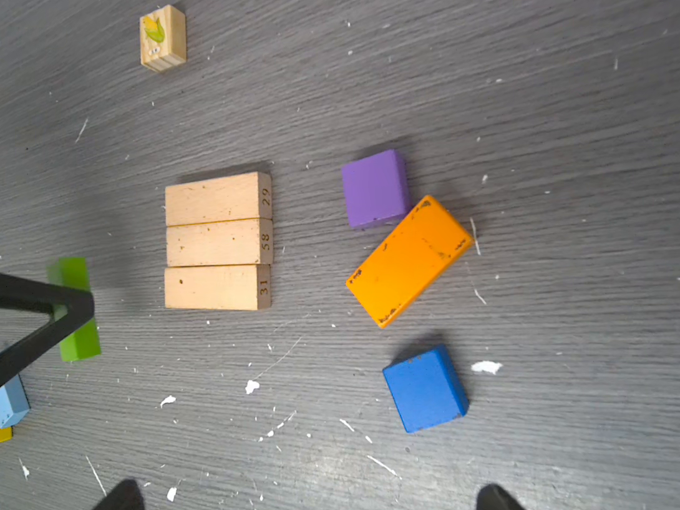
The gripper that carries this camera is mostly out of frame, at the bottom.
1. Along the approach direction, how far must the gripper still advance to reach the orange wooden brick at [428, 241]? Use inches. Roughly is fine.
5 in
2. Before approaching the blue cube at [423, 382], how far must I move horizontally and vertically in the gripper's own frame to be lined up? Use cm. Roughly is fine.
5 cm to the right, 4 cm down
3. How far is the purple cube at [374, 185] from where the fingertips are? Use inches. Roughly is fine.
6 in
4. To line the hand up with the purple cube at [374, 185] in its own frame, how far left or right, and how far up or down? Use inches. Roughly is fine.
1 in to the right, 1 in up
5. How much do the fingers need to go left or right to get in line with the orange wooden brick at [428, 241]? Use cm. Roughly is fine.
6 cm to the right
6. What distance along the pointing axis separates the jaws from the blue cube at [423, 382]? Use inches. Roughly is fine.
3 in
